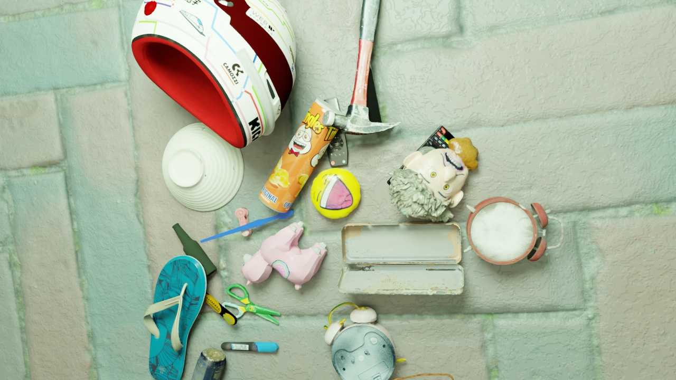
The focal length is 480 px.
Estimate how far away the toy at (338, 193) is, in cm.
89.3
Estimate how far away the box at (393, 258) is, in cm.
84.8
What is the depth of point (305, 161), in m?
0.852
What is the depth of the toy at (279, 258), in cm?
91.3
